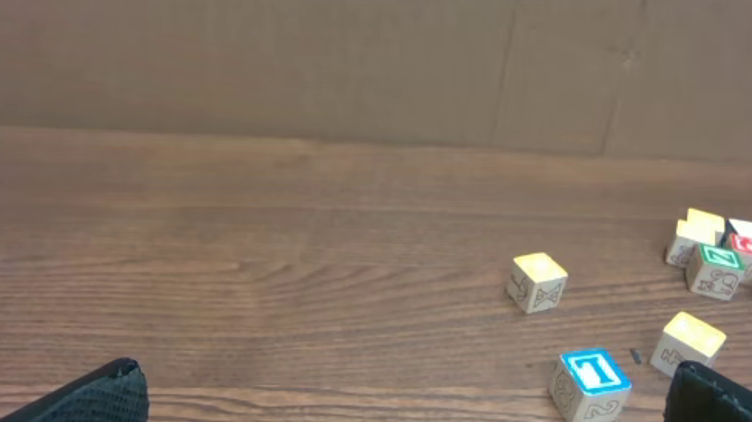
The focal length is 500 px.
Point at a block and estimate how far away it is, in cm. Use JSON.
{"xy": [589, 385], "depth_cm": 27.8}
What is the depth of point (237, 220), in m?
0.450
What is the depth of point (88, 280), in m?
0.366
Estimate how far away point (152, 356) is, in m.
0.310
